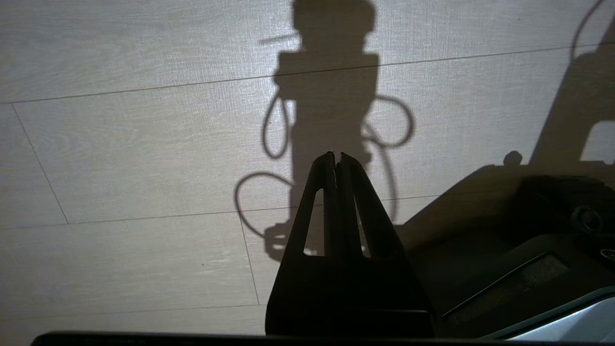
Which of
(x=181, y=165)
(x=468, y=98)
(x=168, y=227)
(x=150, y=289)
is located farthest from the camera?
(x=150, y=289)

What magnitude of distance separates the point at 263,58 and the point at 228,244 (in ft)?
0.984

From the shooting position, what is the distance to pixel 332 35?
390mm

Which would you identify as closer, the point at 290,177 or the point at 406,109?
the point at 406,109

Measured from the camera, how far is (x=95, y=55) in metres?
0.407

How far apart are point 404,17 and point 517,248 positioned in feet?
0.956

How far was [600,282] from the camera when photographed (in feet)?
0.793

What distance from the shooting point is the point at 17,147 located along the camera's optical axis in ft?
1.527

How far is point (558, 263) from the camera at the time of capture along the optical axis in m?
0.274

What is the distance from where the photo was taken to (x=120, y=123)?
0.442 metres

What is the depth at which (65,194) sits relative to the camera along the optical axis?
1.627ft

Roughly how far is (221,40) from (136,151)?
208 mm

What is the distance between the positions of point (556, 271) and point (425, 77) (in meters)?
0.261

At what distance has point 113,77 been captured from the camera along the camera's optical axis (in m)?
0.416

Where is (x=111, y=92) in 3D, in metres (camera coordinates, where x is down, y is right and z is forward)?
(-0.116, -0.267, 0.425)

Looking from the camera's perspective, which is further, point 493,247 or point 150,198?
point 150,198

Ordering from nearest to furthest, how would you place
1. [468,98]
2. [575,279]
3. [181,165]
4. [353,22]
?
[575,279] < [353,22] < [468,98] < [181,165]

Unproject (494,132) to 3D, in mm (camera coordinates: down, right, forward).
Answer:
(-62, 259, 435)

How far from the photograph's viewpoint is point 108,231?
0.522 m

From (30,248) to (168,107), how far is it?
0.386m

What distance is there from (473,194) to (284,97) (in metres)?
0.315

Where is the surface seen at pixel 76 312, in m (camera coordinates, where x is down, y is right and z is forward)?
(0.266, -0.453, 0.609)
